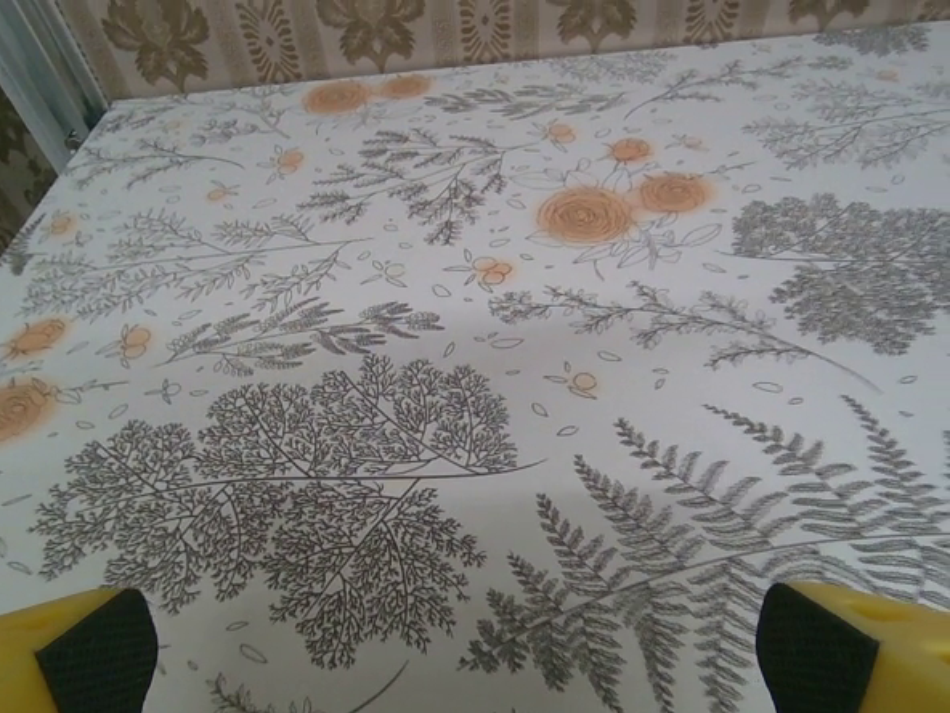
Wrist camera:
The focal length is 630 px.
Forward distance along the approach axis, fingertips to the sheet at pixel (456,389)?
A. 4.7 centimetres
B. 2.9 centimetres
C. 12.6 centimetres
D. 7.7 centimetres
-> C. 12.6 centimetres
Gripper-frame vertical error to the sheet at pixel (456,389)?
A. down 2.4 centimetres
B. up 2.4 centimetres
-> A. down 2.4 centimetres
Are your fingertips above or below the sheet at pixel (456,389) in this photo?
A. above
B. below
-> B. below
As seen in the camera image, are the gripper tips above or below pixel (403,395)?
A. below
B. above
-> A. below
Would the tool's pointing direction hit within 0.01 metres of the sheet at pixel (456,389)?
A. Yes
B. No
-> B. No
